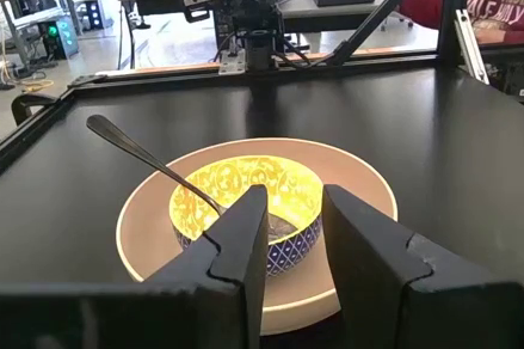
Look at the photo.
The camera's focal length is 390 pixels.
<question>Hey, is the yellow bowl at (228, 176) within 44 centimeters of your fingertips right now? Write 1 for yes and 0 for no.</question>
<answer>1</answer>
<question>Hey, is the plate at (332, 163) within 36 centimeters of your fingertips right now? Write 1 for yes and 0 for no.</question>
<answer>1</answer>
<question>Hey, is the silver spoon within 32 centimeters of your fingertips right now? Write 1 for yes and 0 for no.</question>
<answer>1</answer>
